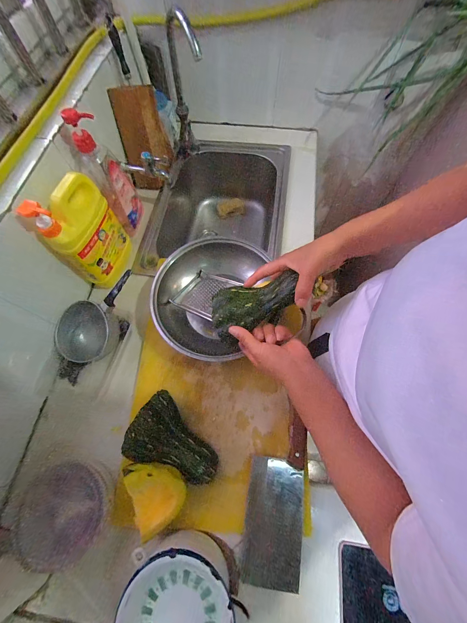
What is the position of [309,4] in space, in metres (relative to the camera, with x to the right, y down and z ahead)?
(0.176, -0.714, 0.576)

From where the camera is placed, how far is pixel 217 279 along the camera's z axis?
1.780 ft

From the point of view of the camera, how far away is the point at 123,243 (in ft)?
1.978

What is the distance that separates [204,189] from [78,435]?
806 mm

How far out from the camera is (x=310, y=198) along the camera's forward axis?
2.823 ft

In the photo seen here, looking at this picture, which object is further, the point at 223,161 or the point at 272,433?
the point at 223,161

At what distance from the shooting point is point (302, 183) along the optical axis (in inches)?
32.87

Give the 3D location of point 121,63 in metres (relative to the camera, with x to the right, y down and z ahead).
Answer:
(-0.268, -0.593, 0.592)

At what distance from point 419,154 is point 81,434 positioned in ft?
3.926

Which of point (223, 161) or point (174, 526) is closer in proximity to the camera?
point (174, 526)

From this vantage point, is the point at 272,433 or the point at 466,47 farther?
the point at 466,47

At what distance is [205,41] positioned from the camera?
693 millimetres

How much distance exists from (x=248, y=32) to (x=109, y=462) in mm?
1060

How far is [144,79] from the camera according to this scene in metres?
0.684

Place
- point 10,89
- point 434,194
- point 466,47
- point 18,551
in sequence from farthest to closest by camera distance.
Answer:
point 466,47, point 10,89, point 18,551, point 434,194

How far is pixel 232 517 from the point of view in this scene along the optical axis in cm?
42.9

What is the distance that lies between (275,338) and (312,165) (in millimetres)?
685

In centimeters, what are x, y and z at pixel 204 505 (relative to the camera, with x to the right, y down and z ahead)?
(-5.0, 33.4, 42.6)

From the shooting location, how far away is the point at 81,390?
511mm

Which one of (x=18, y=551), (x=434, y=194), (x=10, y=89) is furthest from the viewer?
(x=10, y=89)

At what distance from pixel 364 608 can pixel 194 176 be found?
1135 millimetres

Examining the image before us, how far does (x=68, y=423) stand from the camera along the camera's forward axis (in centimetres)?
48.0

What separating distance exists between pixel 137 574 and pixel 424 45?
3.940 feet
